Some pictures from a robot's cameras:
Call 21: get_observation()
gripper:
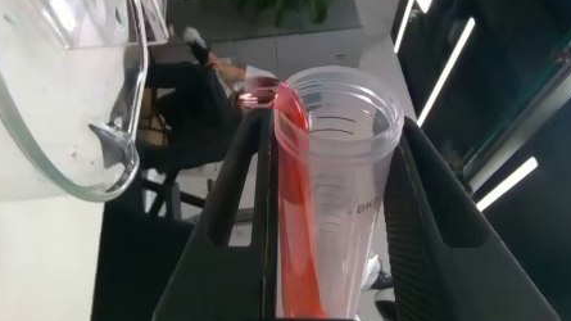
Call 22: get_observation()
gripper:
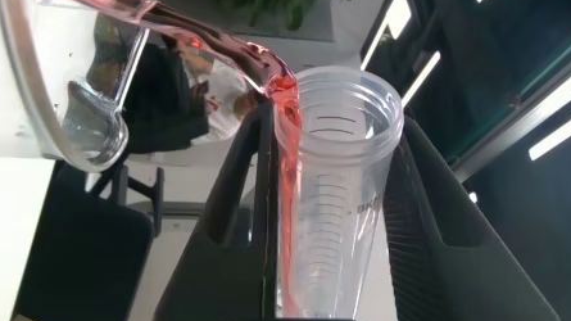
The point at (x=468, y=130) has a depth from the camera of 4.34 meters.
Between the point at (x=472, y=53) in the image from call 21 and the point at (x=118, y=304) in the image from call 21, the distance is 4.82 meters.
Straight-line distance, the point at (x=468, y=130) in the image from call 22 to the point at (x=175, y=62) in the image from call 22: 3.37 meters.
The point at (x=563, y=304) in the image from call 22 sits 3.48 meters from the camera.
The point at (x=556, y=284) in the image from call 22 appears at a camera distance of 3.55 meters.
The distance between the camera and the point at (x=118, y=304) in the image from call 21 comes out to 0.77 meters.
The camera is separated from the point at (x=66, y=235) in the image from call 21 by 0.28 meters.
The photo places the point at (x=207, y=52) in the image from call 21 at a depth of 2.27 meters.
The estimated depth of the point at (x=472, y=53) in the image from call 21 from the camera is 4.65 meters.
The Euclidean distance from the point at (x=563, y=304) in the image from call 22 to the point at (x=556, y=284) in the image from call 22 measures 0.17 meters.
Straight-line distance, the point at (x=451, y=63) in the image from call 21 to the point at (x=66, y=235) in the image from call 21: 5.28 meters.
